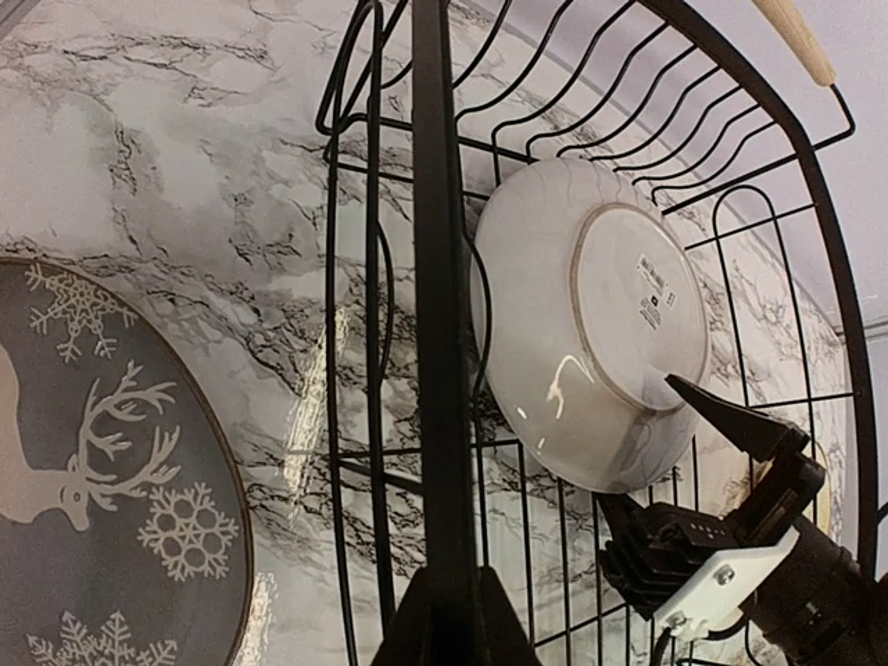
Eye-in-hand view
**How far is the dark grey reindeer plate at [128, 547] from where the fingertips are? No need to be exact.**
approximately 0.15 meters

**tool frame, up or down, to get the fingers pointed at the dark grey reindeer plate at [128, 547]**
down

